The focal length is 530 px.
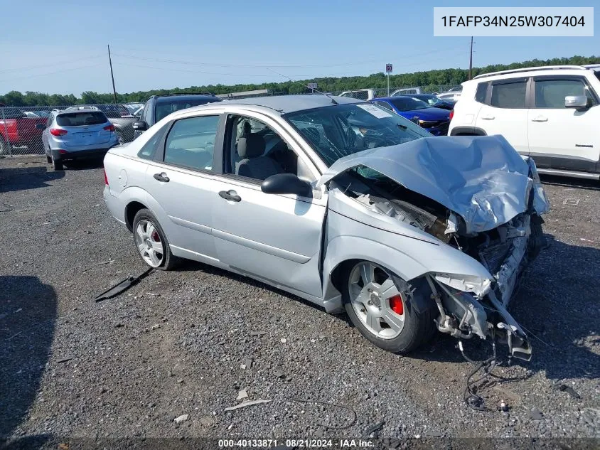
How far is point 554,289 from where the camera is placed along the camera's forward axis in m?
4.54

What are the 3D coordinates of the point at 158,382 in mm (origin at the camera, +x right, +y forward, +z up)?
(-970, 3632, -1080)

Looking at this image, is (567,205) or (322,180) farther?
(567,205)

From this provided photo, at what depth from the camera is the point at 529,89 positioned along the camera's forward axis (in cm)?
876

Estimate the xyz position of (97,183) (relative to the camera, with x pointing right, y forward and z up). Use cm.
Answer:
(-461, 1204, 95)

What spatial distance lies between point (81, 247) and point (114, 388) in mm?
3694

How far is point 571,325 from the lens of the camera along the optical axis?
3921 millimetres

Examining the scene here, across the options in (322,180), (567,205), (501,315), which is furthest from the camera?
(567,205)

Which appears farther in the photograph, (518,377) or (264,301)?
(264,301)

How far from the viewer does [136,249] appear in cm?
625

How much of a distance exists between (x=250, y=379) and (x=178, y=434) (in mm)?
649

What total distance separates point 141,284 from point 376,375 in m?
2.85

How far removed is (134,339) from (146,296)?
0.83 metres

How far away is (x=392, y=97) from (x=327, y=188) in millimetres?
12563

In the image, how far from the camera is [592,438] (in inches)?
110

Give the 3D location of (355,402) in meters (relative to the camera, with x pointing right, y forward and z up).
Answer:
(0.34, 3.26, -1.09)

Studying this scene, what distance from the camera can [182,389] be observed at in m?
3.52

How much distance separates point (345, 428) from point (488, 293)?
114cm

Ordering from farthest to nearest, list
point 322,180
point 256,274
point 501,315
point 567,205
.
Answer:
point 567,205, point 256,274, point 322,180, point 501,315

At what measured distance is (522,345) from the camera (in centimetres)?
309

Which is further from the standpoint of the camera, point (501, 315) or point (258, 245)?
point (258, 245)

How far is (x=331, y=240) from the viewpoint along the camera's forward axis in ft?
12.4

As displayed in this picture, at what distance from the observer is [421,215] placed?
3.54 meters
